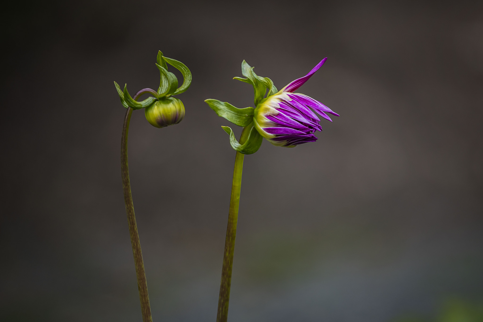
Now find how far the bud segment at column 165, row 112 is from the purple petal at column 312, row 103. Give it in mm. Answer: around 60 millimeters
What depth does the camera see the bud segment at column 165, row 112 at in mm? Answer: around 208 millimeters
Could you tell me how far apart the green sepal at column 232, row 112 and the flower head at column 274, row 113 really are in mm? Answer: around 18 millimeters
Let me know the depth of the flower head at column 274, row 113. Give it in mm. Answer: around 205 millimeters
